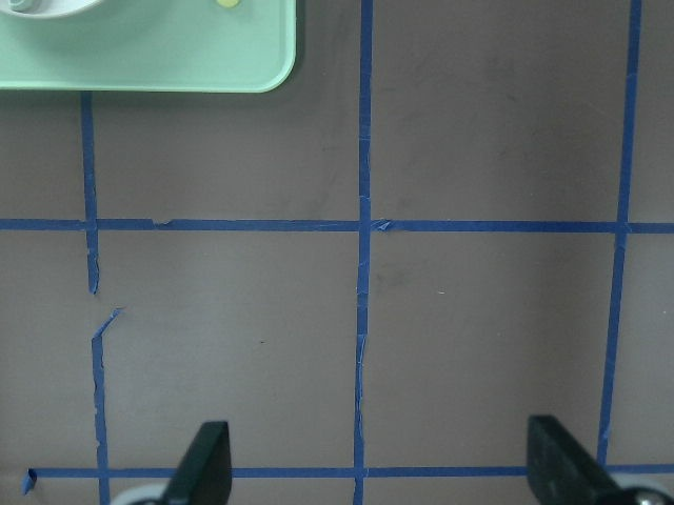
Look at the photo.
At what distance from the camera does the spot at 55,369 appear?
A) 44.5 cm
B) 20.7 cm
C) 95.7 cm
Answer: A) 44.5 cm
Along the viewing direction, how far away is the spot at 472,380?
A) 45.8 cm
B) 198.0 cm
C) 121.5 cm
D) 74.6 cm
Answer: A) 45.8 cm
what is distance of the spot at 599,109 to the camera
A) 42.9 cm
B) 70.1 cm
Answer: A) 42.9 cm
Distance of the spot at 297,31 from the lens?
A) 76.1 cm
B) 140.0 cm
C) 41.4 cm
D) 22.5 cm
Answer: C) 41.4 cm
